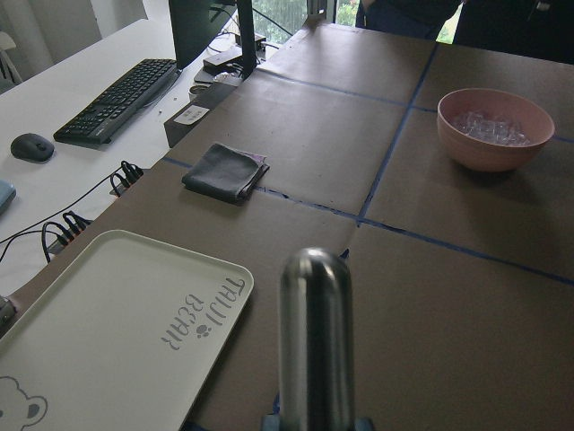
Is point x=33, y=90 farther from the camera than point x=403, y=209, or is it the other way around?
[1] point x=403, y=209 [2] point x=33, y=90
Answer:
2
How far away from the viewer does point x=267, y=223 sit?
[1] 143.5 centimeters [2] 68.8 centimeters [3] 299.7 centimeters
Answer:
2
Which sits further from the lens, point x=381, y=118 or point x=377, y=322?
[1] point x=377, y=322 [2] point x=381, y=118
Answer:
2
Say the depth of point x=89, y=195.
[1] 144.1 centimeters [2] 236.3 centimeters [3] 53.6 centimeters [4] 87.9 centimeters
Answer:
4
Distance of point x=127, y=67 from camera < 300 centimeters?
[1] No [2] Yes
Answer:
2
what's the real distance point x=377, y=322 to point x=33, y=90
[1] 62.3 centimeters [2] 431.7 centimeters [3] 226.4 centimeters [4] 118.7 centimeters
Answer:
4
